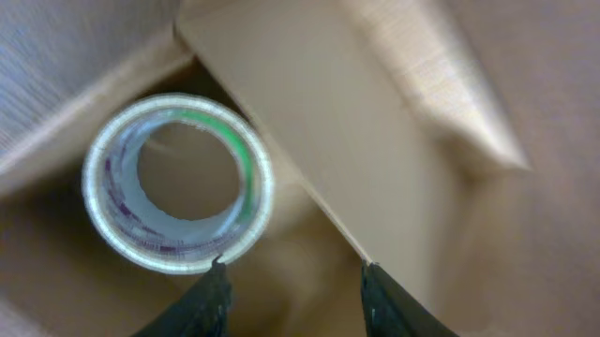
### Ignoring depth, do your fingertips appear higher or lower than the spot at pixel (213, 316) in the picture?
higher

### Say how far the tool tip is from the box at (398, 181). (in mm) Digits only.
112

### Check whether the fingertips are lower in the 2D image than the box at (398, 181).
yes

